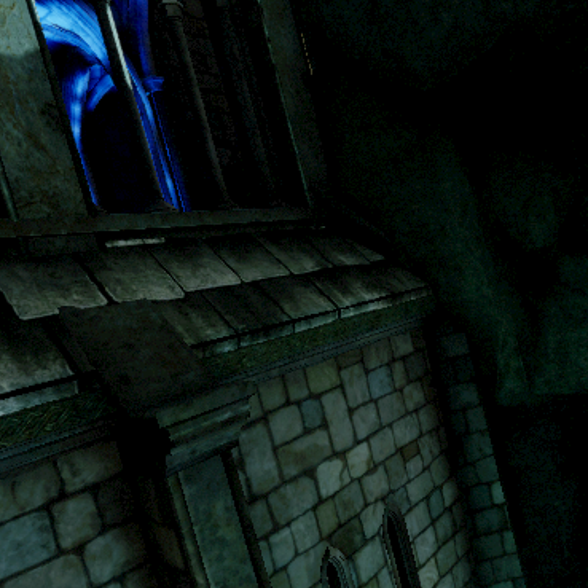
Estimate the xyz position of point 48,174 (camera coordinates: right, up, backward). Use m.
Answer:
(-1.92, 0.90, -4.38)

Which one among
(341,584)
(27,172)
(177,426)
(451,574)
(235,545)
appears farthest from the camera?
(451,574)

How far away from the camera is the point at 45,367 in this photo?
3.31 m

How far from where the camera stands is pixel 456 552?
5.86 metres

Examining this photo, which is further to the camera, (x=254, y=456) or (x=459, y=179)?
(x=459, y=179)

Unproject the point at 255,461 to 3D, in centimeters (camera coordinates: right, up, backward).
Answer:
(-32, -147, -430)

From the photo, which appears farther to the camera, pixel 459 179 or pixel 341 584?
pixel 459 179

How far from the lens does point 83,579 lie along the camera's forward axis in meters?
3.26

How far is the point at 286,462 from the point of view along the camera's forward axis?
4505 mm

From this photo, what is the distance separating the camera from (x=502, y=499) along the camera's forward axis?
6.09 metres

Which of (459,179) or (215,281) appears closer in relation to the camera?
(215,281)

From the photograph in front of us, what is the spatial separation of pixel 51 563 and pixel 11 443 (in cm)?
85

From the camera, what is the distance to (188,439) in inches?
120

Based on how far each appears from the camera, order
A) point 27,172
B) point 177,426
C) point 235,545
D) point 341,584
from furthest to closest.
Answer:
point 341,584
point 27,172
point 235,545
point 177,426

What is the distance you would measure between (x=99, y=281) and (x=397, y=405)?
11.1 ft

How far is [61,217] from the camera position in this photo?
171 inches

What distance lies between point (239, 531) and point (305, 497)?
1.23 m

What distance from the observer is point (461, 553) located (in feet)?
19.4

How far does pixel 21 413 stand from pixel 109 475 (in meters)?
0.76

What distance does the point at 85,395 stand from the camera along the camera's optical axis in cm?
336

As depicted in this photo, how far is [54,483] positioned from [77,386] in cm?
65

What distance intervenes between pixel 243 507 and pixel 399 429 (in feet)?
8.76

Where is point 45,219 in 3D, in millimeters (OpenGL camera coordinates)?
(-1908, 537, -4258)
